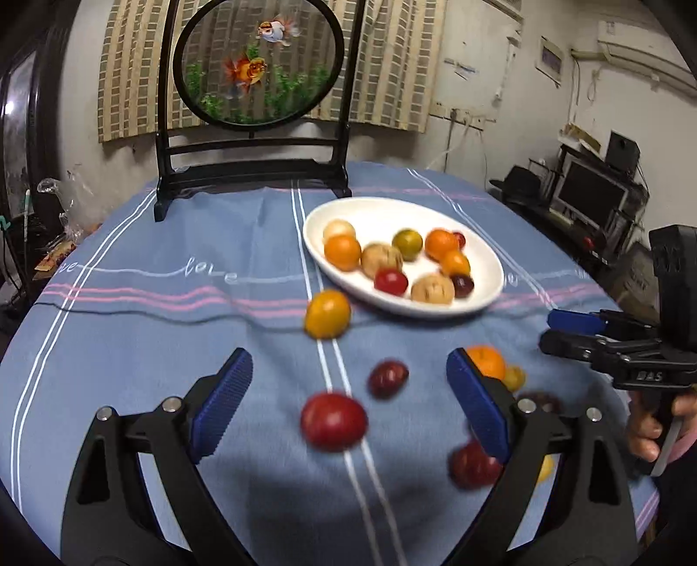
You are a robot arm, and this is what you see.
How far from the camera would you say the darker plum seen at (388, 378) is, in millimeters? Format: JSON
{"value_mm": 180}

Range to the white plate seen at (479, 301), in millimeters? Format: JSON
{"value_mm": 244}

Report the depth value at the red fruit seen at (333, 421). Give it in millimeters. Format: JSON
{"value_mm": 137}

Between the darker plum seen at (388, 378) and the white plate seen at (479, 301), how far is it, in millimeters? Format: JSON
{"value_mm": 130}

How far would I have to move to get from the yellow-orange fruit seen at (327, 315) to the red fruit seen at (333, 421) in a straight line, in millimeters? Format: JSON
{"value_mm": 96}

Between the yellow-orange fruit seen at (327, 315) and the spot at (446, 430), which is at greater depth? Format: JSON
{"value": "yellow-orange fruit seen at (327, 315)"}

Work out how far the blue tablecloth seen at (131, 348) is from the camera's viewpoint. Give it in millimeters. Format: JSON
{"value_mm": 172}

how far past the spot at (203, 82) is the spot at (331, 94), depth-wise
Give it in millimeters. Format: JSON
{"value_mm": 542}

